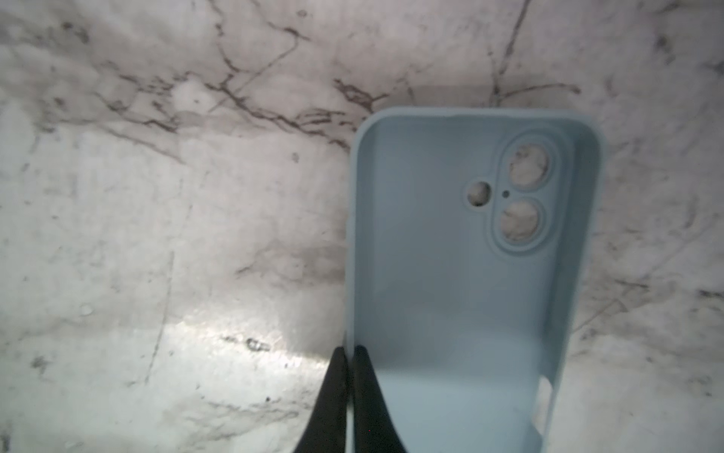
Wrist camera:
Could you work out the distance between the light-blue phone case at x=451, y=282 and pixel x=146, y=399 (inches)?
5.1 inches.
2 inches — is pixel x=623, y=333 closer than that to the camera?
No.
How far is pixel x=365, y=289 located from pixel x=187, y=196 (inches)?
2.8 inches.
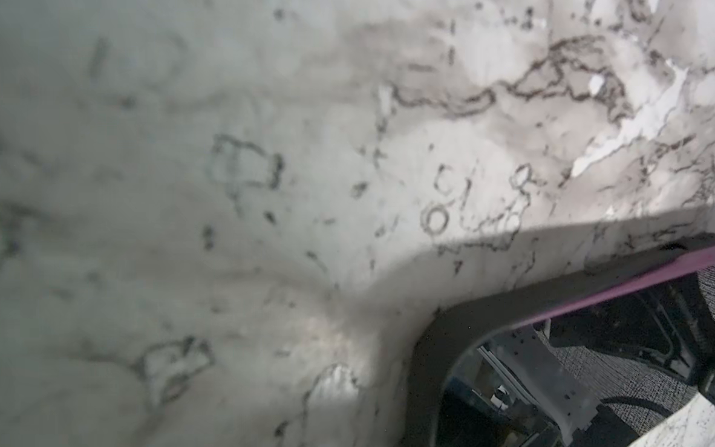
Could you work out the distance between pixel x=232, y=370 and the case at x=425, y=371 (inches)?
1.4 inches.
4.7 inches — is pixel x=152, y=147 closer than that to the camera?
Yes.
How far is pixel x=421, y=425 located from pixel x=708, y=155 (inches)?
4.9 inches.
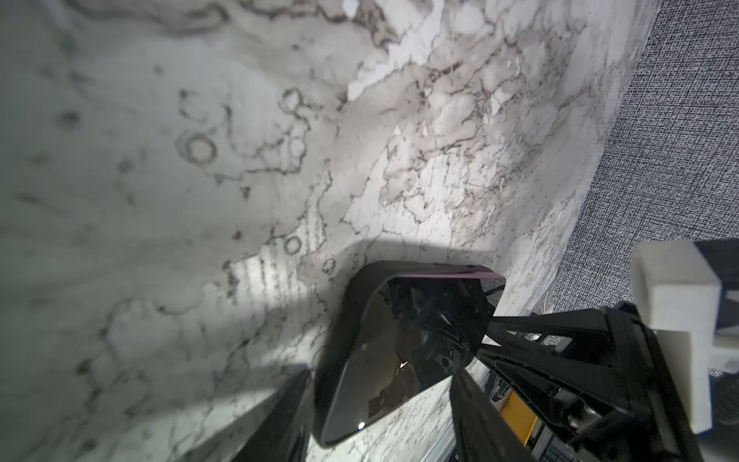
Could you work out the distance between pixel x=357, y=146 and the black phone case at x=343, y=328 (inches)?
2.3 inches.
3 inches — is the black phone case at x=343, y=328 closer than that to the camera?
No.
How far is pixel x=685, y=52 located from pixel x=240, y=389 (inches)?
29.8 inches.
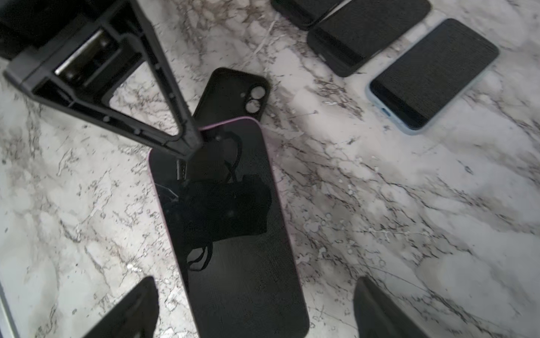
Could you work out the distance between the black phone case at x=231, y=96 and pixel x=419, y=9 (inches)?
9.9 inches.
20 inches — is the black phone case at x=231, y=96 closer than that to the camera?
Yes.
How far is pixel x=134, y=219 located from pixel x=266, y=178 (inches)?
6.7 inches.
